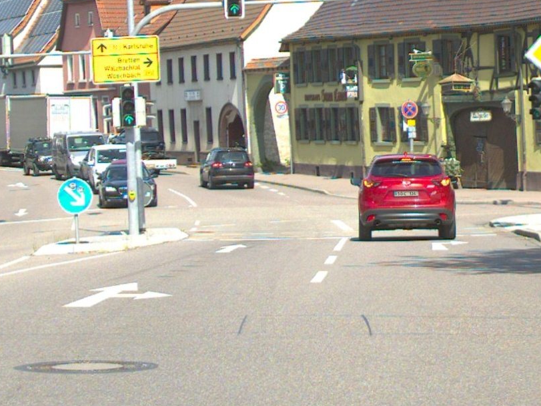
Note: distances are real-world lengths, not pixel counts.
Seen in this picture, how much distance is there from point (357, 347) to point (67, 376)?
256cm

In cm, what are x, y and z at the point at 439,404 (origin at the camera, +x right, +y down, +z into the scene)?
(89, 105, 1198)

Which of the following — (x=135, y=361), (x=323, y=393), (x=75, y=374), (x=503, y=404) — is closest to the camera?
(x=503, y=404)

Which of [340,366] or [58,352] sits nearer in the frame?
[340,366]

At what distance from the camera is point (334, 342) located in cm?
1576

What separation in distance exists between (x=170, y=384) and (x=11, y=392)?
962 millimetres

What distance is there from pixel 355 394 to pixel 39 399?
173 cm

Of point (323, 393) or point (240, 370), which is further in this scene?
point (240, 370)

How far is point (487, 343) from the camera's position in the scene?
1561cm

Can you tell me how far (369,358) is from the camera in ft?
47.7

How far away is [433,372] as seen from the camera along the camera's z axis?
530 inches

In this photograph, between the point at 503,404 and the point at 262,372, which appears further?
the point at 262,372

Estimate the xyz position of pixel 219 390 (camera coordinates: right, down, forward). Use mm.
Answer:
(-287, 1033, 12732)

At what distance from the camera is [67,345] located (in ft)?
52.0

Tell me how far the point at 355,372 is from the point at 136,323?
4.69 m

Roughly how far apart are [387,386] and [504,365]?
4.95ft

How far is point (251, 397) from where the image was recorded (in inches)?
487

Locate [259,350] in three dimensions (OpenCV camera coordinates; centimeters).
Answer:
(-7, 97, 1520)

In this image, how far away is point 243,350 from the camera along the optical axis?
50.1 feet

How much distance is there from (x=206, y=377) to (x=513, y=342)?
3.23 meters

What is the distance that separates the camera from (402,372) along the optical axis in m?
13.5

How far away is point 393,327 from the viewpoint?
17012 millimetres

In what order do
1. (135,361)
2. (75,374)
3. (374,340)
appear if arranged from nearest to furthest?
1. (75,374)
2. (135,361)
3. (374,340)
